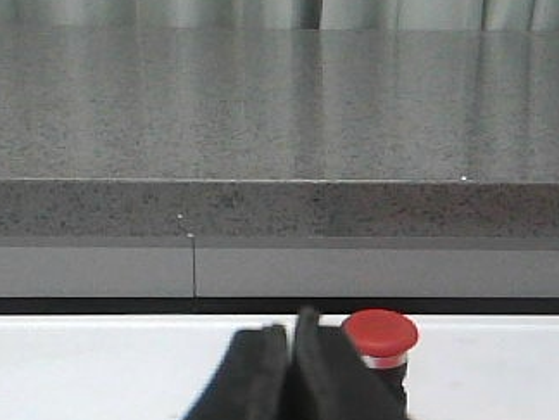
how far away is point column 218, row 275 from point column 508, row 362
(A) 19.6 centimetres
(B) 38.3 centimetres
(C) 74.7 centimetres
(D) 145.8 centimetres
A
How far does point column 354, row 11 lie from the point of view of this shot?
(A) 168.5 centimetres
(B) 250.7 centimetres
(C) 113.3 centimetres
C
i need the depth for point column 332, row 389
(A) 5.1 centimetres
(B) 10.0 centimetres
B
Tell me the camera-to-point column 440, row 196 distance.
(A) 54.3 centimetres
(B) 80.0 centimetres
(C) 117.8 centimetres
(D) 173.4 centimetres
A
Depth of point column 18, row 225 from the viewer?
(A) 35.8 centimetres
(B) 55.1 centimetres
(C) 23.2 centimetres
B
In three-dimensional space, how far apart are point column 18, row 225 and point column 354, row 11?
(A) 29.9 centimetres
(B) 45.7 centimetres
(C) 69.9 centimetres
C
